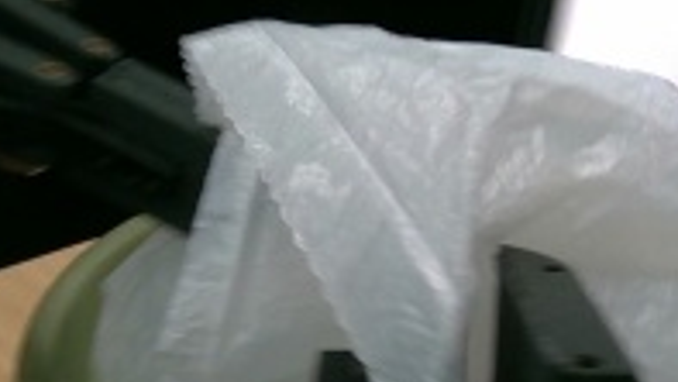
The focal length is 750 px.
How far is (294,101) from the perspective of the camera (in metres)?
0.119

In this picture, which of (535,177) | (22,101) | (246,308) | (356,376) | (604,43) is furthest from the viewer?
(604,43)

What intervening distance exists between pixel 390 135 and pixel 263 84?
23mm

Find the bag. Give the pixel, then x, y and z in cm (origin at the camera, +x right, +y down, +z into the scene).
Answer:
(411, 149), at (1.1, -0.6, 11.1)

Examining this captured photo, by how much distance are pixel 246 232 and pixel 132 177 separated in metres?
0.045

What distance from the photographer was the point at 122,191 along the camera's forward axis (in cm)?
17.5

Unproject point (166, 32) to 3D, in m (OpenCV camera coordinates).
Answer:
(-0.311, -0.286, 1.434)

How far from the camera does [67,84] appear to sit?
6.56 inches

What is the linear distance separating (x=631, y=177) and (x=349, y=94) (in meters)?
0.049

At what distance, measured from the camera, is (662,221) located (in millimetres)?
123

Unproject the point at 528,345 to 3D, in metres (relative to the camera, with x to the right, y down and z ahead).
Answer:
(0.021, 0.017, 0.080)

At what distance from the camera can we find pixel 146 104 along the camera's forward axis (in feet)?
0.568

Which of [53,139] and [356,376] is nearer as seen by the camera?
[356,376]

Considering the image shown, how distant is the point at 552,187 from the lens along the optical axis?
0.118 meters

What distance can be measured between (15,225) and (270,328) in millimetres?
1276

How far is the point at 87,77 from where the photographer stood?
174mm

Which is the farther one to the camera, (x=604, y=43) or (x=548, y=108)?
(x=604, y=43)

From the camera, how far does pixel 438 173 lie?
0.106 metres
